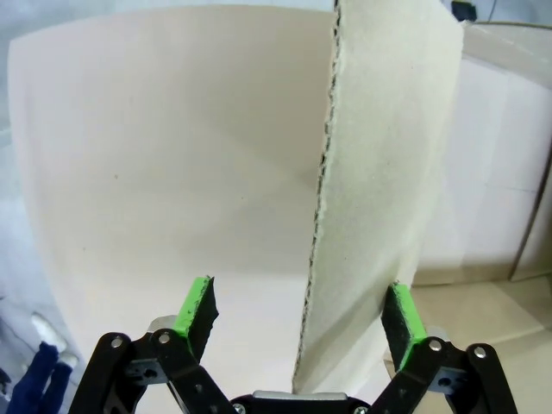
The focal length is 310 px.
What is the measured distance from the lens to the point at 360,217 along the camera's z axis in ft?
0.326

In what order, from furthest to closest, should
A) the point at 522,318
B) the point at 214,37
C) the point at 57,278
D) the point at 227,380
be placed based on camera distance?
the point at 227,380 > the point at 57,278 > the point at 522,318 > the point at 214,37

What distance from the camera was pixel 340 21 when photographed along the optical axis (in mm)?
67

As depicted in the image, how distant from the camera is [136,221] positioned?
281 mm

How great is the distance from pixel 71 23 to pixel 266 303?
34.2cm

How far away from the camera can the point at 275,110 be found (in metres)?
0.242

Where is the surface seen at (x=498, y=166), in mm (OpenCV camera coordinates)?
(228, -46, 262)

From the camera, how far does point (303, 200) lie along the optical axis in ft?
0.911

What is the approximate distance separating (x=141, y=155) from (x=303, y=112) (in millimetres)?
143

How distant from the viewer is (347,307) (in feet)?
0.378

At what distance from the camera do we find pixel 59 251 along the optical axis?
0.296 metres

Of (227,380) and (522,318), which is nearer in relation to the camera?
(522,318)

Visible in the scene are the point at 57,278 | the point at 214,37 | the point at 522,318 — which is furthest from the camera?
the point at 57,278

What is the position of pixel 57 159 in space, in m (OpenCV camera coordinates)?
(-0.214, -0.051, 0.250)

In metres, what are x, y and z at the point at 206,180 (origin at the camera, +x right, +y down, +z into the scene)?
(-0.060, -0.027, 0.267)

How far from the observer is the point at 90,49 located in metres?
0.209

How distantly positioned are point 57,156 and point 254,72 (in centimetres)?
20.5

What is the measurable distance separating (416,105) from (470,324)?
0.255 m

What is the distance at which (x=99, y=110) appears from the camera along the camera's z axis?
0.767 ft

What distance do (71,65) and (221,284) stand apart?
26.2 centimetres

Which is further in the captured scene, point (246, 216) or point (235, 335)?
point (235, 335)

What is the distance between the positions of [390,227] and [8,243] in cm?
187.7

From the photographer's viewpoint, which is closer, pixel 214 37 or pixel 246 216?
pixel 214 37
